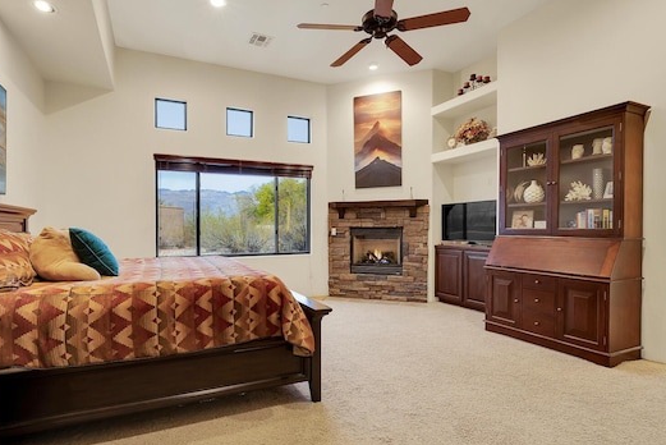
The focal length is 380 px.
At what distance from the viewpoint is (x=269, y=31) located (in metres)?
4.60

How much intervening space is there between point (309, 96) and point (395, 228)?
2552mm

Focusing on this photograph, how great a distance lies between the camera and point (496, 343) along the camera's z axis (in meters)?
3.79

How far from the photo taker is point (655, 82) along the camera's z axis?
135 inches

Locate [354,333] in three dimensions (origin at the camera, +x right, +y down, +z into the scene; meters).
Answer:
(0.22, 1.20, 4.04)

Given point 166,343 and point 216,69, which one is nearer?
point 166,343

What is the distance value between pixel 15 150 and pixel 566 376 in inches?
207

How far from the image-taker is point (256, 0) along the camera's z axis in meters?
3.99

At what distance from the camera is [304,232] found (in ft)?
20.1

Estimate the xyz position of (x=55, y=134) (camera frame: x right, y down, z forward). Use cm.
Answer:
(-344, -108, 446)

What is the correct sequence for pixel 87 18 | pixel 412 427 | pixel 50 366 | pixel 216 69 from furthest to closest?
pixel 216 69
pixel 87 18
pixel 412 427
pixel 50 366

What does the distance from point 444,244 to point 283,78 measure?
141 inches

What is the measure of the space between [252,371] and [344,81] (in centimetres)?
514

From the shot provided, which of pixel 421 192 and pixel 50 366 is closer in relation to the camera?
pixel 50 366

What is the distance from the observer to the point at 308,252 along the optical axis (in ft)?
20.0

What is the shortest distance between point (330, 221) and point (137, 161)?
301cm

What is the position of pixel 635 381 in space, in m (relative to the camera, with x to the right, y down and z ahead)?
(2.24, 1.19, 2.92)

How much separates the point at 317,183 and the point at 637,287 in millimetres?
4175

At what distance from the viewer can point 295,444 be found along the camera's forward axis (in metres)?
1.92

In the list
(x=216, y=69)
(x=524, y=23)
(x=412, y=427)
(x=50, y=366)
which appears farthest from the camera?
(x=216, y=69)

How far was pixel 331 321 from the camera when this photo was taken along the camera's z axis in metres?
4.50

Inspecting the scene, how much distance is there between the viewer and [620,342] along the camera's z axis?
331 centimetres

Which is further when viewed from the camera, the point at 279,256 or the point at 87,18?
the point at 279,256
